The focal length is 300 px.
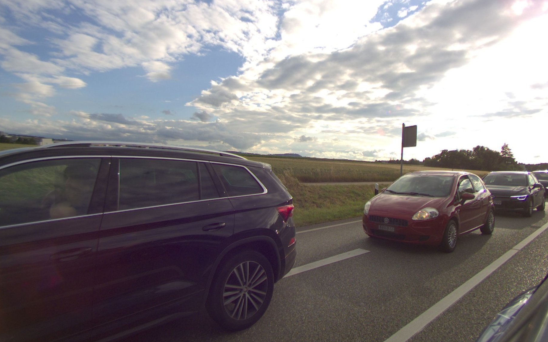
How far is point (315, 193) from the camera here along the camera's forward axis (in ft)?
47.2

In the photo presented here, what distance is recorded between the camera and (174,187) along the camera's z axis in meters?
2.59

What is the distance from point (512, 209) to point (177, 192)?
11.2 m

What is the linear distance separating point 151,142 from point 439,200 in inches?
202

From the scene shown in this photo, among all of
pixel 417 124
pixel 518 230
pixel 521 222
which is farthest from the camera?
pixel 417 124

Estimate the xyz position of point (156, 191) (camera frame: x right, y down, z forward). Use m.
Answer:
(-0.96, 0.16, 2.41)

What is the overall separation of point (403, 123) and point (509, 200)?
6.32 metres

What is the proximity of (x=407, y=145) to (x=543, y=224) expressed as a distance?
24.2 ft

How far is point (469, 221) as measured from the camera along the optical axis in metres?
6.08

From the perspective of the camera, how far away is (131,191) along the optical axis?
2.19m

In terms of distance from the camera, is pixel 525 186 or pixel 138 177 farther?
pixel 525 186

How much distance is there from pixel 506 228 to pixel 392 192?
375 centimetres

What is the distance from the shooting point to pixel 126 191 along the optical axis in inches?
82.4

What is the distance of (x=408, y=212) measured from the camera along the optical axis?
544 centimetres

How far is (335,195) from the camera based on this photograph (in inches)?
582

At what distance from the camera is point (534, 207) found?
390 inches

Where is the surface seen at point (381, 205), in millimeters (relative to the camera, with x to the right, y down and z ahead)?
(2107, 654, 5952)

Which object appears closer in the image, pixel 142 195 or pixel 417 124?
pixel 142 195

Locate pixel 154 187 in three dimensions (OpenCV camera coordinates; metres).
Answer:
(-0.93, 0.12, 2.30)

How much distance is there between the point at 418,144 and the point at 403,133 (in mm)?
889

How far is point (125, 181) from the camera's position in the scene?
91.8 inches

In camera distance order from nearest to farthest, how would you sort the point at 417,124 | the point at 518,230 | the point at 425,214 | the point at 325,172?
the point at 425,214, the point at 518,230, the point at 417,124, the point at 325,172

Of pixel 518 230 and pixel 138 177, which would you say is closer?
pixel 138 177
